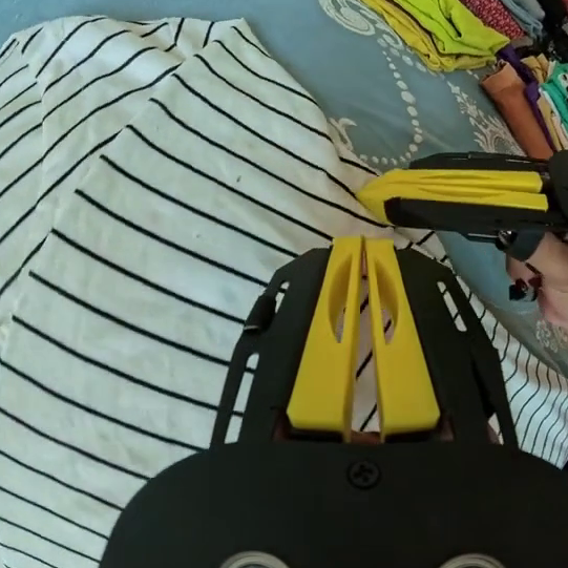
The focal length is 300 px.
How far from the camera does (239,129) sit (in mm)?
302

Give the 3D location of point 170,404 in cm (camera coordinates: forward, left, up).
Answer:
(23.9, 9.9, -10.1)

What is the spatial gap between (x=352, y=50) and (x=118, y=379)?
22.20 inches

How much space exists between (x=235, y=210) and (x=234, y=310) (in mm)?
96

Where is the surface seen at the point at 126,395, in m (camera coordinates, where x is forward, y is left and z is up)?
(0.228, 0.135, -0.092)

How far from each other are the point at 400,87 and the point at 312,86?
195 mm

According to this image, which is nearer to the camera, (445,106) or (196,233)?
(196,233)

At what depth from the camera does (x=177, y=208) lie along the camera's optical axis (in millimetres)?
269

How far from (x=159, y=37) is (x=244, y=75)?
0.393 ft

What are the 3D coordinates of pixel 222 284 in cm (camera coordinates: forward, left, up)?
(27.2, 5.7, -0.1)

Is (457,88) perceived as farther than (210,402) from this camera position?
Yes

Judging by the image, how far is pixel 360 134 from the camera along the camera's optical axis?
371mm

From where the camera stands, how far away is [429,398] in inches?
2.50

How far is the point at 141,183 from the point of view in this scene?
0.260 meters

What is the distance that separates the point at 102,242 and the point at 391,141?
15.44 inches

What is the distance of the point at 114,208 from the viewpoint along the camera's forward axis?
9.80 inches

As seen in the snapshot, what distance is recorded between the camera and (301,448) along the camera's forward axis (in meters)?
0.057

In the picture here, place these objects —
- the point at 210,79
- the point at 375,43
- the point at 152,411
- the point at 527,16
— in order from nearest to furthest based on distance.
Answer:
1. the point at 152,411
2. the point at 210,79
3. the point at 375,43
4. the point at 527,16

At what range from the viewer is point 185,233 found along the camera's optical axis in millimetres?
269

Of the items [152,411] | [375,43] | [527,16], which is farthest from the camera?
[527,16]

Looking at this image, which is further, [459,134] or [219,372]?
[459,134]

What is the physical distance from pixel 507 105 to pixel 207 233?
2.572 ft

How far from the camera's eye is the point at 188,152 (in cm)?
27.9
